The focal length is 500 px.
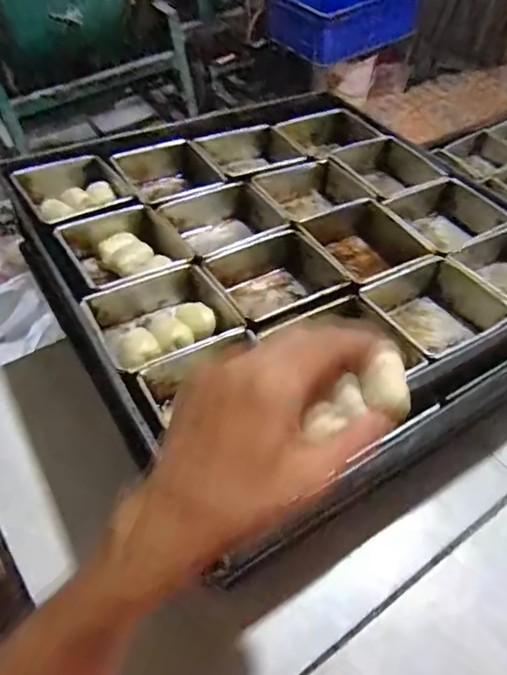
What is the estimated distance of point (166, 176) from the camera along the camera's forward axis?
66.0cm

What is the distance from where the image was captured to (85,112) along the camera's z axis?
251.6 centimetres

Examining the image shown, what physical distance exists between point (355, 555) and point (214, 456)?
35.5 cm

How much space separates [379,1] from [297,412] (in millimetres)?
2672

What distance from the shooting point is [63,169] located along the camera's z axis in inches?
23.14

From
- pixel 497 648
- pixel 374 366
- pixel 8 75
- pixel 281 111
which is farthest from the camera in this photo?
pixel 8 75

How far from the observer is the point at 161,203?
54.2cm

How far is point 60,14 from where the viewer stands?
2175mm

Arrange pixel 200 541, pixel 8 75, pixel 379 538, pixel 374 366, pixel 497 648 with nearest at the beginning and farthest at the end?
pixel 200 541, pixel 374 366, pixel 497 648, pixel 379 538, pixel 8 75

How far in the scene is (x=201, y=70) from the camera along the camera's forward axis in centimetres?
255.9

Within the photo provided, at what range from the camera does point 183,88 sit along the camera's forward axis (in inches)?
100.30

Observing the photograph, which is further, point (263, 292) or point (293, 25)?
point (293, 25)

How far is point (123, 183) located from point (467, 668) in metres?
0.616

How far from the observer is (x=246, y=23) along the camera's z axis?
2548 mm

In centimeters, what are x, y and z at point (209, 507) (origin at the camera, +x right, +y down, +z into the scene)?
(-1.9, 7.6, 21.5)

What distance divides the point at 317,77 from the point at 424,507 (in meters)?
2.323

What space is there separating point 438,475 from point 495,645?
17.8 cm

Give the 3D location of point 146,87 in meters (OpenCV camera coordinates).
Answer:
(-0.506, -1.176, 2.566)

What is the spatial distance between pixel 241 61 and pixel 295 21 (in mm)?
415

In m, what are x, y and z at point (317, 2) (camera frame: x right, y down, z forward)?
(0.286, -1.455, 2.362)

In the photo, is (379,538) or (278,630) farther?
(379,538)

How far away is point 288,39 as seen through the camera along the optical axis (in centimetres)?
234.1

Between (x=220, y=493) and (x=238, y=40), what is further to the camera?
(x=238, y=40)
